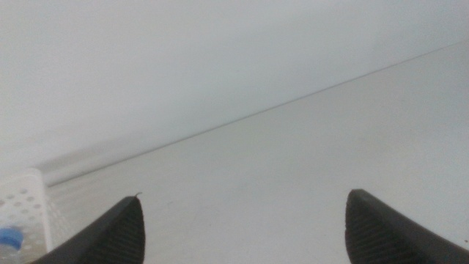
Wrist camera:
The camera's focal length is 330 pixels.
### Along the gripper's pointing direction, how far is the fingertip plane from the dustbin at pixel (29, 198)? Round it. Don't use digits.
Twenty-five centimetres

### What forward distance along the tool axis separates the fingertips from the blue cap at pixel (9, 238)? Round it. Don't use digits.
Twenty-five centimetres

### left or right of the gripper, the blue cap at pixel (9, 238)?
Left

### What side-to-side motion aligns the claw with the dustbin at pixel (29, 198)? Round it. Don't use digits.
Twenty-five centimetres left

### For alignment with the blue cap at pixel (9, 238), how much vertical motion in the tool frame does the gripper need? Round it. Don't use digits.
Twenty-one centimetres down

